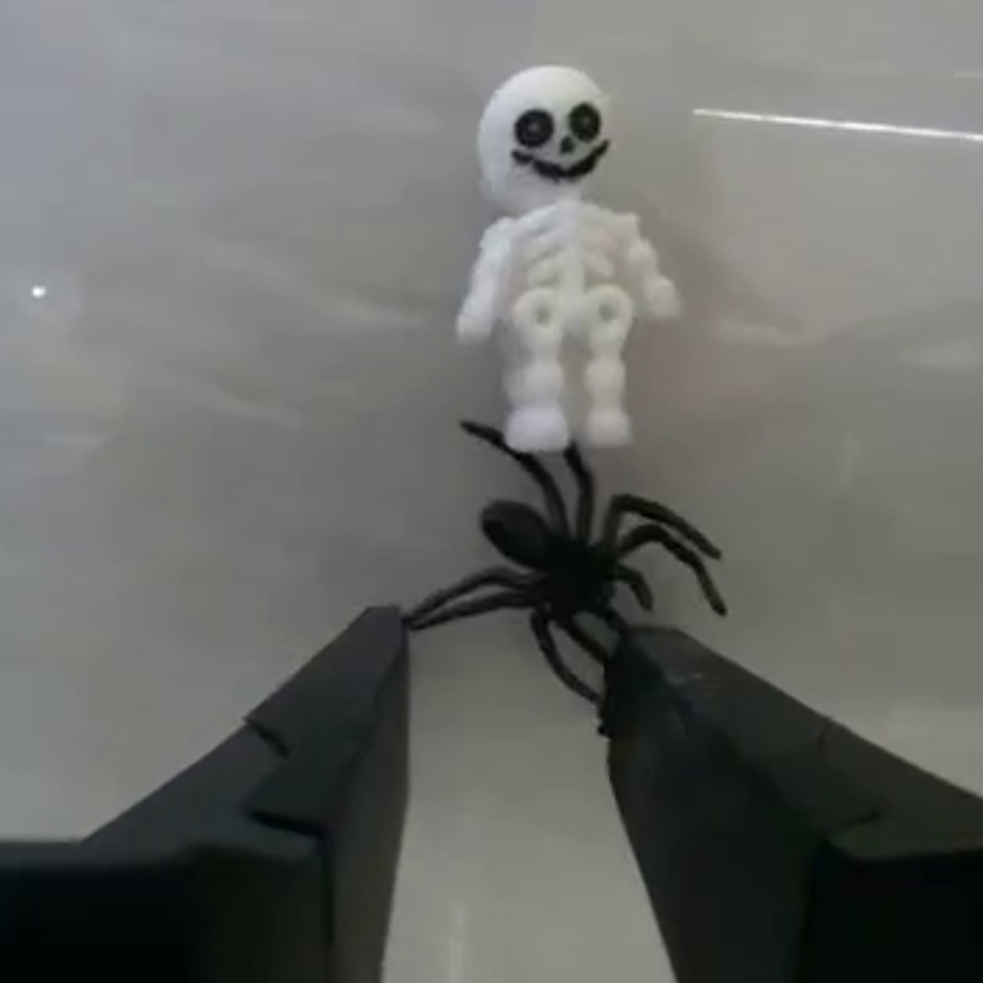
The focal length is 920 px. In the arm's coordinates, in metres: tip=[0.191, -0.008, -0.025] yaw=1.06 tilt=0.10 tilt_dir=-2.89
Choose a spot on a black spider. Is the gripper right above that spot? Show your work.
Black spider: at (574, 565)
Spot straight below the gripper: (531, 660)
Error right in the image ≈ 0.003 m
Error up in the image ≈ 0.017 m
Image right, in the arm's axes = (cos(yaw), sin(yaw)) = (cos(1.06), sin(1.06)) = (0.489, 0.872)
Image up, in the arm's axes = (-sin(yaw), cos(yaw)) = (-0.872, 0.489)
Move = error right * image right + error up * image up = 0.003 * (0.489, 0.872) + 0.017 * (-0.872, 0.489) = (-0.013, 0.011) m
Target = tip + move = (0.191, -0.008) + (-0.013, 0.011) = (0.178, 0.003) m
Distance to move = sqrt((-0.013)^2 + 0.011^2) = 0.017 m
Lined up (within 0.02 m)? 0.017 < 0.02, so yes
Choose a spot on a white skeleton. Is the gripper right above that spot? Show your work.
White skeleton: at (563, 259)
Spot straight below the gripper: (531, 660)
Error right in the image ≈ 0.001 m
Error up in the image ≈ 0.047 m
Image right, in the arm's axes = (cos(yaw), sin(yaw)) = (cos(1.06), sin(1.06)) = (0.489, 0.872)
Image up, in the arm's axes = (-sin(yaw), cos(yaw)) = (-0.872, 0.489)
Move = error right * image right + error up * image up = 0.001 * (0.489, 0.872) + 0.047 * (-0.872, 0.489) = (-0.040, 0.024) m
Target = tip + move = (0.191, -0.008) + (-0.040, 0.024) = (0.151, 0.016) m
Distance to move = sqrt((-0.040)^2 + 0.024^2) = 0.047 m
Lined up (within 0.02 m)? 0.047 >= 0.02, so no
